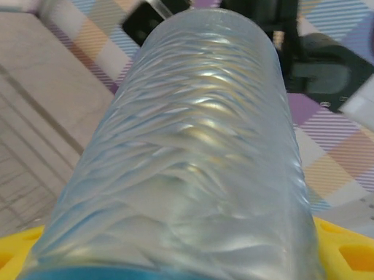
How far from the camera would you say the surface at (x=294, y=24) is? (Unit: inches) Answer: 10.9 inches
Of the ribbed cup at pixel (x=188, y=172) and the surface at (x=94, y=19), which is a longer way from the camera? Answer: the surface at (x=94, y=19)
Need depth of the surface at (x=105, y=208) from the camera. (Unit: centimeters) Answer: 6.0 centimeters
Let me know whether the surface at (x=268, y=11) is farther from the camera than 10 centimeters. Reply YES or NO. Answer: YES
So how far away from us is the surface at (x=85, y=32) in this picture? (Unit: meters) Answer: 0.796 meters
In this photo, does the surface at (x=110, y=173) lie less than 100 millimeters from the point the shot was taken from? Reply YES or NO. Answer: YES
